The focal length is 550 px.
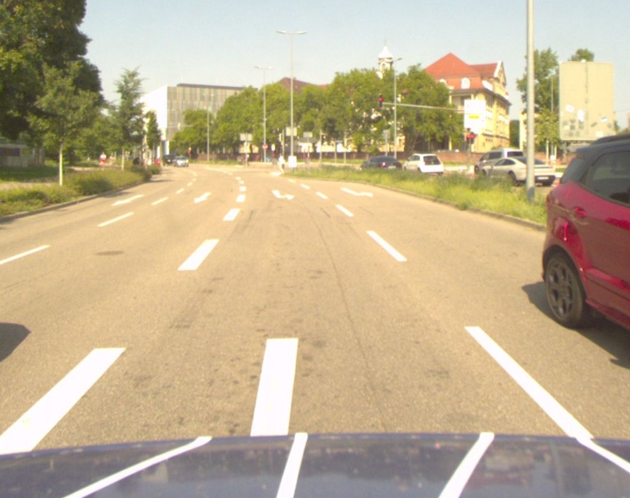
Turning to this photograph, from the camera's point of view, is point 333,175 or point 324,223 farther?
point 333,175

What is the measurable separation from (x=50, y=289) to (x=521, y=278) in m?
6.10

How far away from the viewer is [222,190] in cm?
2639

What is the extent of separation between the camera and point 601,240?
13.3 ft

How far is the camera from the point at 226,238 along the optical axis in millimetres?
11155

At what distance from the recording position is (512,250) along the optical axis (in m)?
9.16

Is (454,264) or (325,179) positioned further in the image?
(325,179)

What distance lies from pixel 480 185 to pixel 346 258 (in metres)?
7.73

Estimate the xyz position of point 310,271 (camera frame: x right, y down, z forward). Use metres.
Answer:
(-0.09, 0.28, 7.98)

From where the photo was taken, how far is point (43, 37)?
1138 inches

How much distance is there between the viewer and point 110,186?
25.0 meters

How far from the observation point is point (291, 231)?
39.6ft

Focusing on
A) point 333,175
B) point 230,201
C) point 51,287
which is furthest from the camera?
point 333,175

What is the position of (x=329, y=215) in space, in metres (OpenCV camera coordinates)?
(0.34, -0.94, 14.84)

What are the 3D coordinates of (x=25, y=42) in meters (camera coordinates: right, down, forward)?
(-14.94, -10.55, 26.45)

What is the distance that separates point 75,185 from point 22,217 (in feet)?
23.5

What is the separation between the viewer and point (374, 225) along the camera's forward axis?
12.7 meters

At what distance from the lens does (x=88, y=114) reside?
20.4 m

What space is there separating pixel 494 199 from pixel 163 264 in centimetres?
866

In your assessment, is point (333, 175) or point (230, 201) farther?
point (333, 175)

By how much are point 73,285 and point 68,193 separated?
13.2 m

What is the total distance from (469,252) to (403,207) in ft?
24.8

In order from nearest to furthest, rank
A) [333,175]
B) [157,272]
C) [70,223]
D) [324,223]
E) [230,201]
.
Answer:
[157,272] → [324,223] → [70,223] → [230,201] → [333,175]
